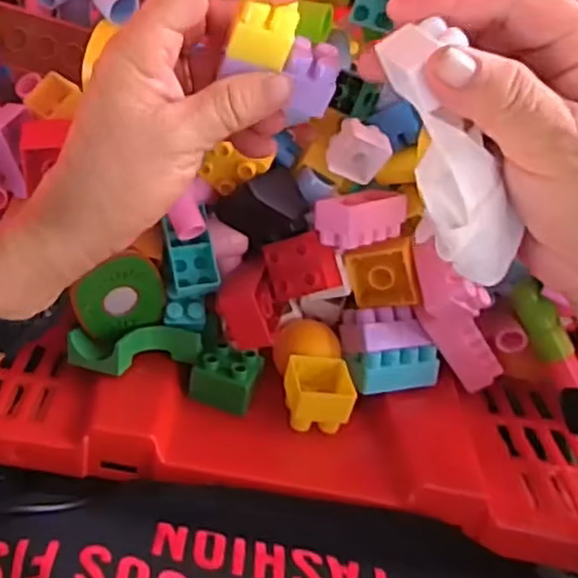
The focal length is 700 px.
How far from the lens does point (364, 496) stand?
349 mm

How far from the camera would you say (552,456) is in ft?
1.342

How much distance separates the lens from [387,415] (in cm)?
39.1

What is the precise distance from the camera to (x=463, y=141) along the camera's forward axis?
0.269 meters

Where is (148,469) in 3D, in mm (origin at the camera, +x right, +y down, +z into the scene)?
(-70, 87, 337)

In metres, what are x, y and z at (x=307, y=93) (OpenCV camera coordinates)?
(0.005, -0.082, 0.297)

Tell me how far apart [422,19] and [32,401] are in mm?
254

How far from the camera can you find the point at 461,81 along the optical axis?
255mm

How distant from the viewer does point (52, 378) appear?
0.369 metres

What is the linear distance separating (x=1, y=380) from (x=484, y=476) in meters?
0.249

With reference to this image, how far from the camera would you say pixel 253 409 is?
1.257 feet

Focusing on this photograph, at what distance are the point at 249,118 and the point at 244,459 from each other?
17.0 cm

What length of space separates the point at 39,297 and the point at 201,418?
0.399ft

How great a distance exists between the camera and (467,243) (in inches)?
10.93

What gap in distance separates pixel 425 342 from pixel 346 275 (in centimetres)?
5.4

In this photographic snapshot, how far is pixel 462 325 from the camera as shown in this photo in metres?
0.409

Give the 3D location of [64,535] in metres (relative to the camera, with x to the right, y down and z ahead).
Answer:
(-0.088, 0.096, 0.264)
